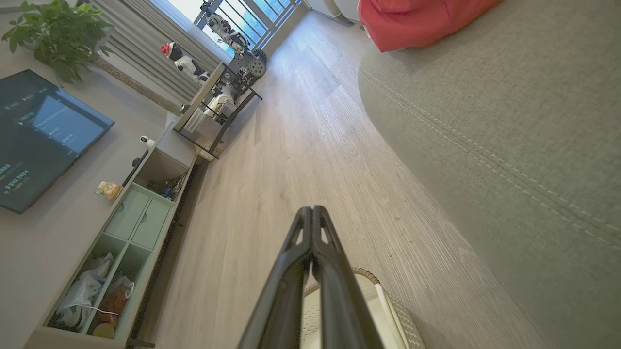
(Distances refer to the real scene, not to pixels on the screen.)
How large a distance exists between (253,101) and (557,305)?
2684mm

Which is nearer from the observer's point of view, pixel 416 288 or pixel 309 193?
pixel 416 288

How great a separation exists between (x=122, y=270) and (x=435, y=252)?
1.838 m

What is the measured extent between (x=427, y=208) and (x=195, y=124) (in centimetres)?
224.4

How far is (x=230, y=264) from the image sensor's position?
3.640 ft

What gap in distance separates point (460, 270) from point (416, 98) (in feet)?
1.212

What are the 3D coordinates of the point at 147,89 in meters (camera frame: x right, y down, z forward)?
(-1.789, -0.945, 2.646)

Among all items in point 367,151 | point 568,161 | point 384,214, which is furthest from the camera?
point 367,151

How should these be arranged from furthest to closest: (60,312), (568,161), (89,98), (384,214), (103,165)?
(89,98) → (103,165) → (60,312) → (384,214) → (568,161)

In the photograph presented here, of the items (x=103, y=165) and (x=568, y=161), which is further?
(x=103, y=165)

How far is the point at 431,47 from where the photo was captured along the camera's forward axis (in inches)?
10.65

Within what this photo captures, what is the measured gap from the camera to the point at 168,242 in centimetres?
205.6

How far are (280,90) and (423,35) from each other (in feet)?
6.259

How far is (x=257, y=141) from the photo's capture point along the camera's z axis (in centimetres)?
176.2

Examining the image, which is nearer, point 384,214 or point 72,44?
point 384,214

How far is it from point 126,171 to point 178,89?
1.759m

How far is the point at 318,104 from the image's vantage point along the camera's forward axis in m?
1.341

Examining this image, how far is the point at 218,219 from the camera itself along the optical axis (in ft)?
4.938

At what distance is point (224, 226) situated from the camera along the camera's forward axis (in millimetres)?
1384

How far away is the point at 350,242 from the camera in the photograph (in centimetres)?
67.5

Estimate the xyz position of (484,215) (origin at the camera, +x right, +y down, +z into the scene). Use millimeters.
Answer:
(138, 32, 190)

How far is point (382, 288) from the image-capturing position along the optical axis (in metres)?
0.389

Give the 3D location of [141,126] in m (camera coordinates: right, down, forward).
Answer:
(-1.792, -0.520, 2.565)
